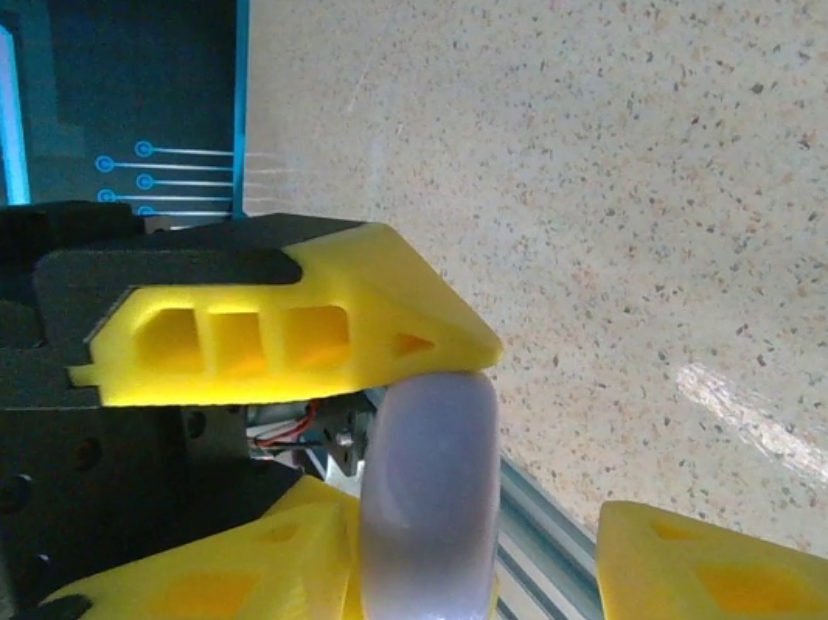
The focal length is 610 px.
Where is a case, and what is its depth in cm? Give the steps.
Pixel: (431, 516)
Edge pixels: (361, 520), (497, 520)
Span in pixels = 497 − 361 = 136 px
Real span ≈ 2.1 cm
Distance = focal length × real span ÷ span in pixels = 610 × 2.1 ÷ 136 = 9.4 cm
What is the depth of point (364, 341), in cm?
9.6
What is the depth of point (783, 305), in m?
0.190
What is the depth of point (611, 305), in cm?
24.8
